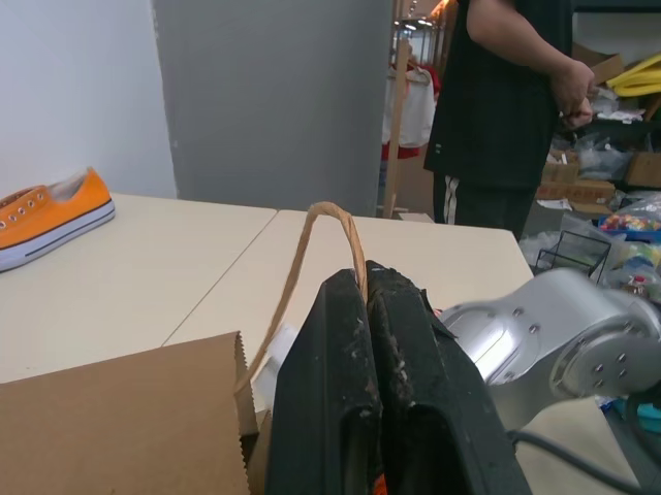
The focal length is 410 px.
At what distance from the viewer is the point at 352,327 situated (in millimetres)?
67

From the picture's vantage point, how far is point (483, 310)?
22.6 centimetres

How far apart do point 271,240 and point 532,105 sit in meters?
0.683

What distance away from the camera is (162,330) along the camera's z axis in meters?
0.397

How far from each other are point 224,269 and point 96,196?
26.5cm

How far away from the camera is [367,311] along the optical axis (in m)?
0.078

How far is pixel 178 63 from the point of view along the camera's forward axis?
86.1 cm

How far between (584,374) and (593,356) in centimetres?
1.2

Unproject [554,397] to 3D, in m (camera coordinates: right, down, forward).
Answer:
(0.118, 0.079, 0.215)

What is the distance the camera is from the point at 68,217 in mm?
562

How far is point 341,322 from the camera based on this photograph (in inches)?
2.67

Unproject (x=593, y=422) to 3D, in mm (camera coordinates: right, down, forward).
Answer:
(187, 124, 289)

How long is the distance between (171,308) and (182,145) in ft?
1.999

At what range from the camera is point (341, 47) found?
90.4cm

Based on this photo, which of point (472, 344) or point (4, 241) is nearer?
point (472, 344)

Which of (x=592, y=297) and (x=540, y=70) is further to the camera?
(x=540, y=70)

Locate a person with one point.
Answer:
(505,93)

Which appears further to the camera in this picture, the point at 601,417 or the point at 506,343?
the point at 601,417
